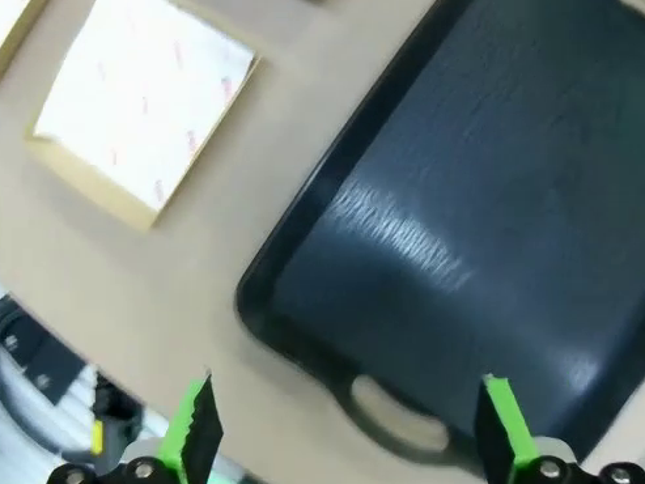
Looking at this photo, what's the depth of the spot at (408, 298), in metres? roughly 0.316 m
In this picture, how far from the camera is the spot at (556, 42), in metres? roughly 0.299 m
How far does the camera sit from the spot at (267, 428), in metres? roughly 0.336 m
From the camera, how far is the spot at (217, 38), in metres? roughly 0.295 m
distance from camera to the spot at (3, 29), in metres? roughly 0.318 m
